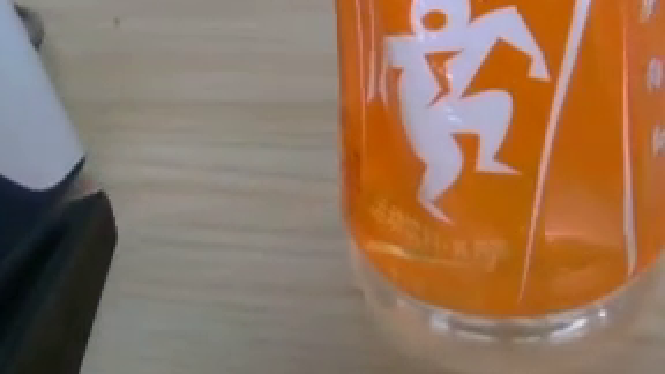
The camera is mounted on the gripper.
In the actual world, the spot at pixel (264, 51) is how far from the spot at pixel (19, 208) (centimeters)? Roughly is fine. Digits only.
13
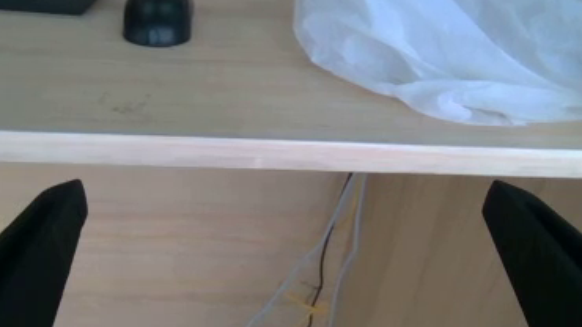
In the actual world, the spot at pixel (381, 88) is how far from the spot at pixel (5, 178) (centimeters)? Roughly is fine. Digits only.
70
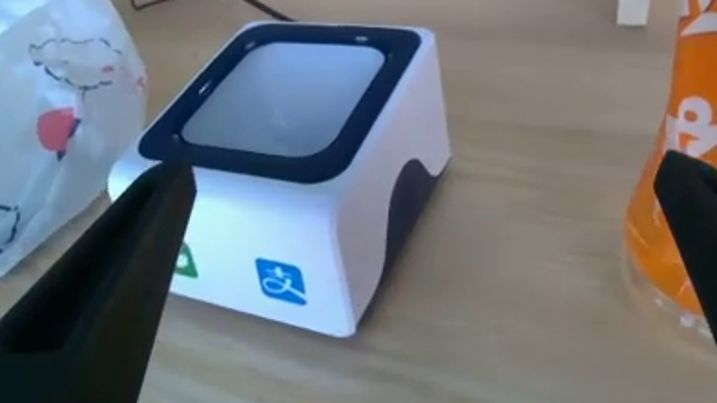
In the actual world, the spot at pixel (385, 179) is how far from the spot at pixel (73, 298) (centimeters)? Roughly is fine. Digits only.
14
